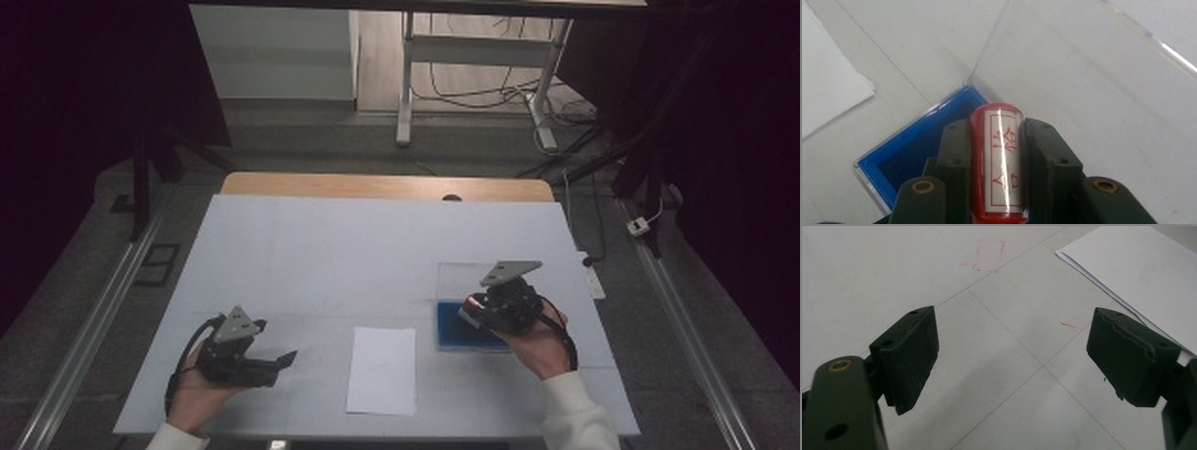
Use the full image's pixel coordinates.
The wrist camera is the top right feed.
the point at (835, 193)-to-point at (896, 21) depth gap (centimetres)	6.2
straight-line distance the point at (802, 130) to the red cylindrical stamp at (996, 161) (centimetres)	14.3
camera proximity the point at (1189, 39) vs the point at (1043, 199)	point at (1043, 199)
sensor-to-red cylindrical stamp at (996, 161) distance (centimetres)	8.9
